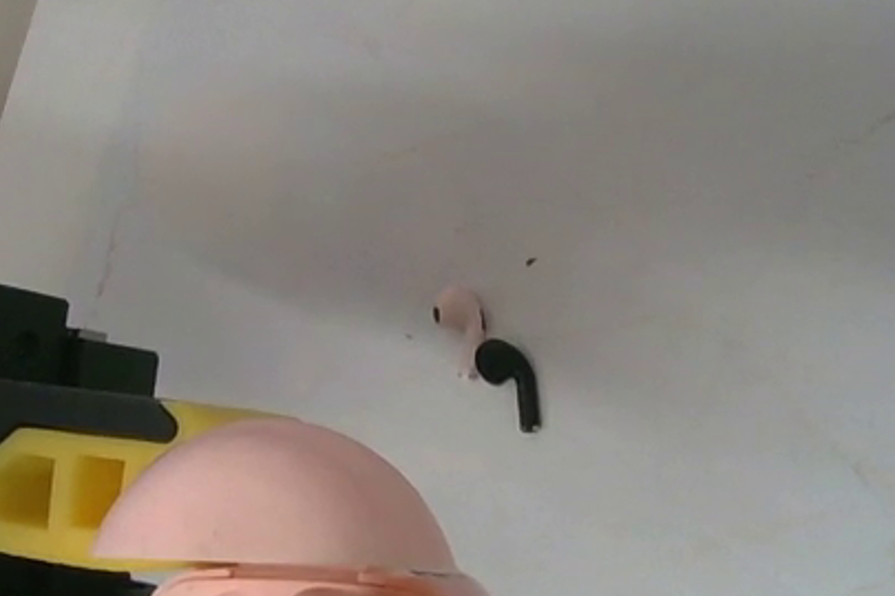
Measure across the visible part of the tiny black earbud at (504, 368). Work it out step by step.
Real size: about 3.0 cm
Edges: (484, 341), (540, 415)
Size in pixels = sqrt((540 - 484)^2 + (415 - 341)^2) = 93 px
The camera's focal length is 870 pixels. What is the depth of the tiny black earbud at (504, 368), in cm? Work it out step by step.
Depth = focal length * real size / size in pixels = 870 * 3.0 / 93 = 28.1 cm
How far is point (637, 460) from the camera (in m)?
0.256
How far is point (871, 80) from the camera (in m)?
0.229
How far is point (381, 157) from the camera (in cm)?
34.7
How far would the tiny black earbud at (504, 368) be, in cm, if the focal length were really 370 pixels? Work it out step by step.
Depth = focal length * real size / size in pixels = 370 * 3.0 / 93 = 11.9 cm
